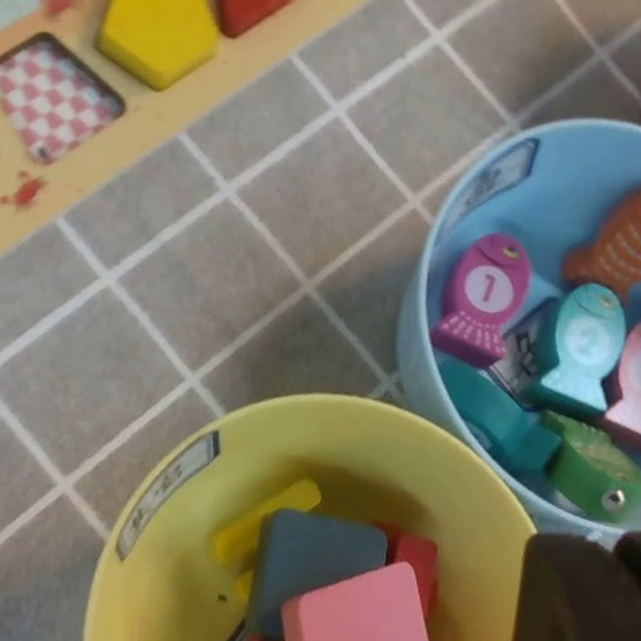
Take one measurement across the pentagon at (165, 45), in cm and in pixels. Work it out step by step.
Physical span ≈ 3.9 cm
Opposite edges: (96, 45), (217, 45)
Span in the image = 217 - 96 = 121 px
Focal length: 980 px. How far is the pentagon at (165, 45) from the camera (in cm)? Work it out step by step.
Distance = focal length · physical span / span in the image = 980 · 3.9 / 121 = 31.6 cm
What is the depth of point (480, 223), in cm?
30.8
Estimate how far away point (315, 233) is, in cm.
31.8
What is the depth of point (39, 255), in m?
0.296
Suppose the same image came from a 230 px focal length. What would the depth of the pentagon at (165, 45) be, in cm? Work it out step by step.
Distance = focal length · physical span / span in the image = 230 · 3.9 / 121 = 7.4 cm
